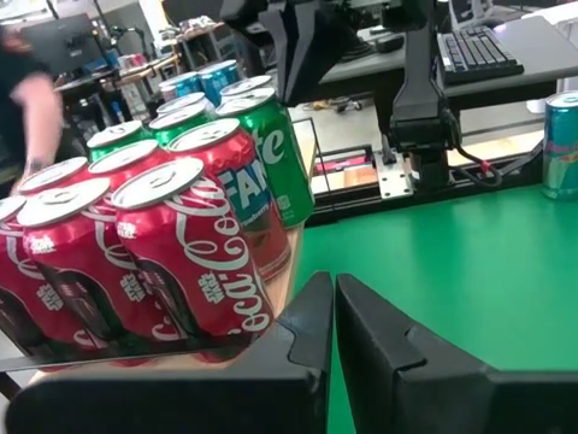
[request] Suppose the picture is drawn on a screen starting at its top row. Which shows up first, the red cola can located at (180,230) or the green Sprite can located at (254,107)?
[reply] the green Sprite can
[request] Suppose a straight sweep across the picture passes the green Sprite can located at (254,107) and then the red Coca-Cola can located at (72,245). Does it end on the right or left side?
[reply] left
[request] Which is nearer the left edge of the frame, the red cola can located at (180,230) or the red Coca-Cola can located at (72,245)?
[reply] the red Coca-Cola can
[request] Turn the image upside down: which of the red cola can located at (180,230) or the green Sprite can located at (254,107) would now appear lower?
[reply] the green Sprite can
[request] If a function returns true when its first argument is farther from the camera, does `check(the red cola can located at (180,230), the green Sprite can located at (254,107))` return true?
[reply] no
[request] In a depth map from this camera where larger values mean farther, would the green Sprite can located at (254,107) have a smaller value than the red cola can located at (180,230)?
[reply] no
